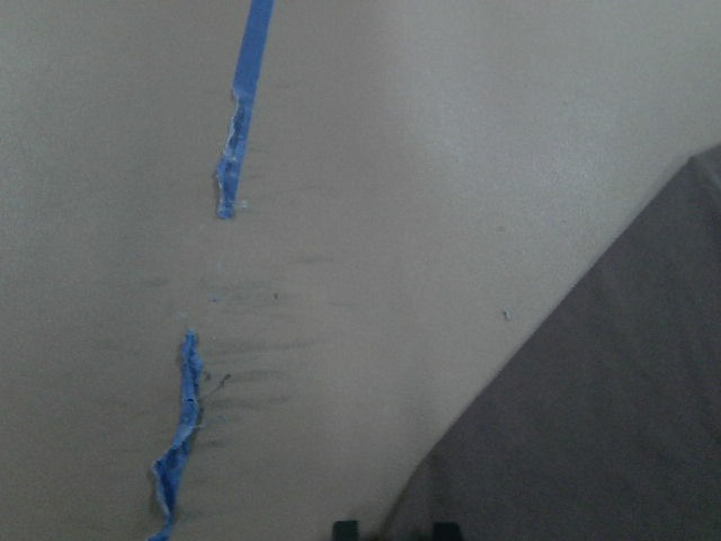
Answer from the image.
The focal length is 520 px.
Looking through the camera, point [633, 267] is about 0.199 m away.
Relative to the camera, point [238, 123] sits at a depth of 0.210 m.
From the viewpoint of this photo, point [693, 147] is 0.224 m away.
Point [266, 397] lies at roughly 0.170 m from the camera.
